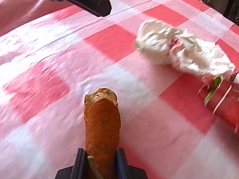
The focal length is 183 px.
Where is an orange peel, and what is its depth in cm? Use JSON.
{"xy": [102, 124], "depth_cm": 11.6}
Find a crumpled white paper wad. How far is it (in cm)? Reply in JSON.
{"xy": [181, 51], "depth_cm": 16.3}
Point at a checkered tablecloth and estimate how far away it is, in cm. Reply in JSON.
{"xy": [29, 89], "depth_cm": 16.7}
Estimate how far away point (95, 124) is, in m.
0.117
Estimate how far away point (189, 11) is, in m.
0.252
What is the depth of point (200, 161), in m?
0.127
